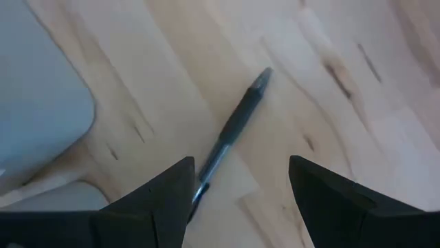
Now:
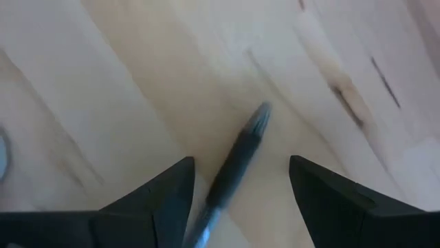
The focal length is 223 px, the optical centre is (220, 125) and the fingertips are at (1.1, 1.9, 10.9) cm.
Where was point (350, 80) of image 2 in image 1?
[340, 61]
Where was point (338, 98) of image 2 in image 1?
[330, 75]
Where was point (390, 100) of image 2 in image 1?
[373, 77]
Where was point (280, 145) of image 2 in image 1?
[282, 106]
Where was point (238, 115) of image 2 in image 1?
[249, 80]
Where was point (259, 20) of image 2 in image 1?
[270, 16]
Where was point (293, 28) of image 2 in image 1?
[296, 21]
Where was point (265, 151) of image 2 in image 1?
[269, 109]
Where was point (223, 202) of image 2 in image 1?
[232, 141]
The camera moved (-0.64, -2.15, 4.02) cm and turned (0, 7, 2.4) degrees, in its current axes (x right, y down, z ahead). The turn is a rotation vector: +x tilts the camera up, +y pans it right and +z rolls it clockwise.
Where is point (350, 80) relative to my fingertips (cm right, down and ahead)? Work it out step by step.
In image 1: (340, 61)
Lens distortion: small
Without the rotation = (340, 61) rotated by (0, -7, -2.4) degrees = (304, 60)
Disparity in x = 304 - 350 = -46 px
Pixels from centre = 304 - 220 = 84 px
Depth = (focal length · move right - pixels from centre · move ahead) / disparity = (223 · (-0.64) - 84 · 4.02) / (-46) = (-142.72 - 337.68) / (-46) = -480.4 / (-46) = 10.4 cm
Right of the camera = (x - centre x) · depth / focal length = (350 - 220) · 10.4 / 223 = 6.1 cm
Down from the camera = (y - centre y) · depth / focal length = (80 - 125) · 10.4 / 223 = -2.1 cm
Offset = (right, down, depth) - fingertips = (6.1, -2.1, 10.4) - (1.1, 1.9, 10.9) = (5.0, -4.0, -0.5) cm
Would closing now pinch that exact spot? no
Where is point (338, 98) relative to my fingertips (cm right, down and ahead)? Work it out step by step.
In image 1: (330, 75)
Lens distortion: small
Without the rotation = (330, 75) rotated by (0, -7, -2.4) degrees = (296, 74)
Disparity in x = 296 - 338 = -42 px
Pixels from centre = 296 - 220 = 76 px
Depth = (focal length · move right - pixels from centre · move ahead) / disparity = (223 · (-0.64) - 76 · 4.02) / (-42) = (-142.72 - 305.52) / (-42) = -448.24 / (-42) = 10.7 cm
Right of the camera = (x - centre x) · depth / focal length = (338 - 220) · 10.7 / 223 = 5.7 cm
Down from the camera = (y - centre y) · depth / focal length = (98 - 125) · 10.7 / 223 = -1.3 cm
Offset = (right, down, depth) - fingertips = (5.7, -1.3, 10.7) - (1.1, 1.9, 10.9) = (4.6, -3.2, -0.2) cm
Would closing now pinch that exact spot? no
